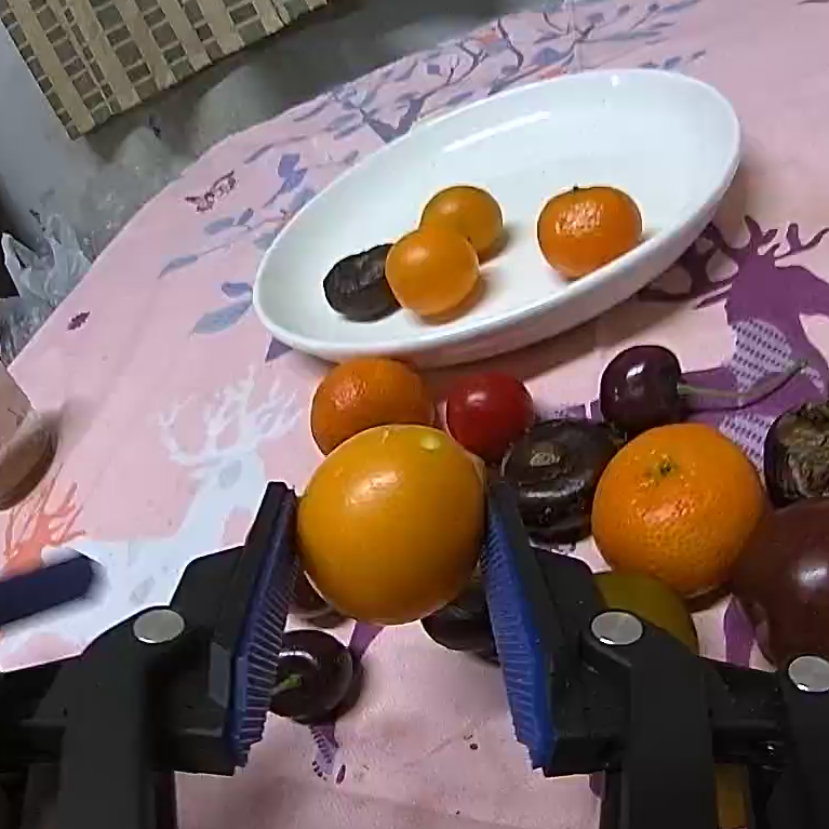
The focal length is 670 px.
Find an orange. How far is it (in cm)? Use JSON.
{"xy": [388, 517], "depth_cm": 10.7}
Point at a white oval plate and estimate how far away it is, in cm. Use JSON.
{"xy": [658, 136], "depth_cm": 32.2}
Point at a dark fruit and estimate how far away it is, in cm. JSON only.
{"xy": [820, 576], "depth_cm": 10.6}
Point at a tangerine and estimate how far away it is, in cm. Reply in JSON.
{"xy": [587, 229], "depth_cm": 24.5}
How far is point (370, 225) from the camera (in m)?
0.402
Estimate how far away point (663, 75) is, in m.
0.328
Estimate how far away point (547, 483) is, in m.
0.181
